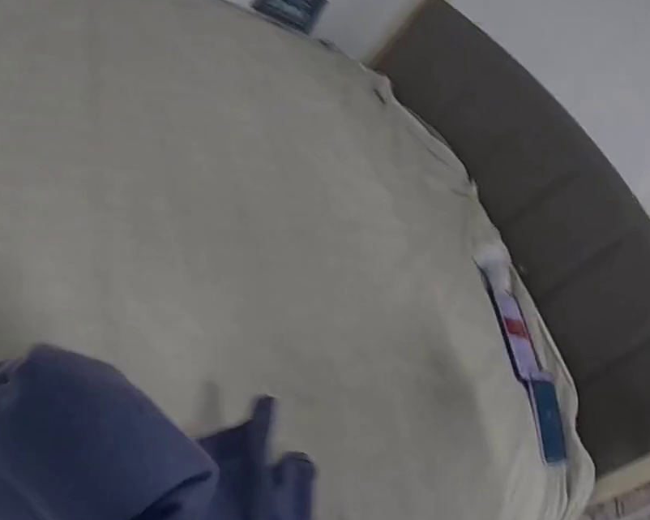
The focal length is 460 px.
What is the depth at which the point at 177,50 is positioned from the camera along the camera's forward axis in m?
0.619

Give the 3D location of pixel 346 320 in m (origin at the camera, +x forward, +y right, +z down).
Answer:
(0.467, 0.023, 0.060)

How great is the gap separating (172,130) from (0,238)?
0.819 ft

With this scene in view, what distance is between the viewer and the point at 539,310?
0.813 metres

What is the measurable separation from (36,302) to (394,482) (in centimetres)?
33.8

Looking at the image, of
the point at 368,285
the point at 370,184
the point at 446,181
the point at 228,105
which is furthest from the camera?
the point at 446,181

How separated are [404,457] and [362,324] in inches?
5.51

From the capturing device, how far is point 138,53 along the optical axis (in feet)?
1.802

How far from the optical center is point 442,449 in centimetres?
46.3

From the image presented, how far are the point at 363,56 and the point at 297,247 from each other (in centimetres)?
103.5

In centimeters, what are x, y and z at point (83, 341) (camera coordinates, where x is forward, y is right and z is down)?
(26.6, -15.5, 5.2)

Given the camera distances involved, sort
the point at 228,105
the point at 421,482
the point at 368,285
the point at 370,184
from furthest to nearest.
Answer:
the point at 370,184 → the point at 228,105 → the point at 368,285 → the point at 421,482

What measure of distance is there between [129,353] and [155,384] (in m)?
0.028

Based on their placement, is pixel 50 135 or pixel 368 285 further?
pixel 368 285

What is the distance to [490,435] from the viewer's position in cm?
54.5

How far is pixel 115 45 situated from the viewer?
1.737 feet

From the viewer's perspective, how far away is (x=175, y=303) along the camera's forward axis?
336mm

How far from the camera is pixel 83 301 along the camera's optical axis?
0.283 metres

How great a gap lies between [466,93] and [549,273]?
437 millimetres

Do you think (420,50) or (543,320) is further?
(420,50)

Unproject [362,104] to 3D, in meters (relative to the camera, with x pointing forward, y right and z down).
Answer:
(0.928, 0.091, -0.313)

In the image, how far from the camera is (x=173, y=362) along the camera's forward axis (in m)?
0.304

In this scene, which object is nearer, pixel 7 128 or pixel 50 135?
pixel 7 128
